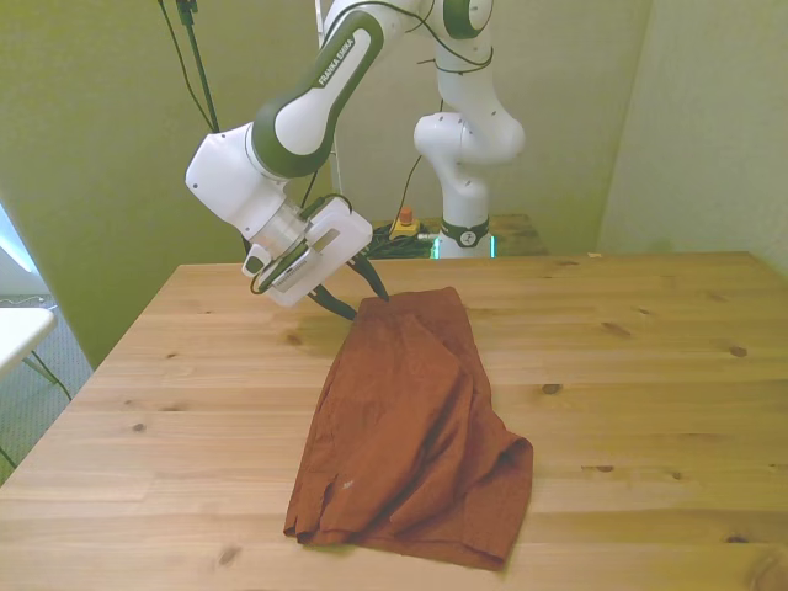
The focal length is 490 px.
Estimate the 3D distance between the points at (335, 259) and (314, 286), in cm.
7.3
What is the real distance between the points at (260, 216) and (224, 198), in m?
0.051
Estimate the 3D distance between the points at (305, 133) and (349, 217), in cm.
13.8
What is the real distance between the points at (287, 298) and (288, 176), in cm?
22.5
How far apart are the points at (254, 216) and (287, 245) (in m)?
0.060
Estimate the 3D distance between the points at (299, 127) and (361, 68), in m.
0.130
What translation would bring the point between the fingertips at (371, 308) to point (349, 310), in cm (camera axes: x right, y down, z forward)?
-3.7, 0.4, 1.0
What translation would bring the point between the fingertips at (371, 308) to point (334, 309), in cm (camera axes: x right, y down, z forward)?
-6.0, 0.2, -0.7
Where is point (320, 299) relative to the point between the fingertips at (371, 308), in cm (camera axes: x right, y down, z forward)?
-8.0, -1.4, -1.8
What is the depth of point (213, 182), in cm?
63.7
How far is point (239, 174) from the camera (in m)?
0.648
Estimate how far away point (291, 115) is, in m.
0.585
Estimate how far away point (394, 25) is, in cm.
70.8
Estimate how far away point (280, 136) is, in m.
0.581
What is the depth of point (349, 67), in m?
0.630
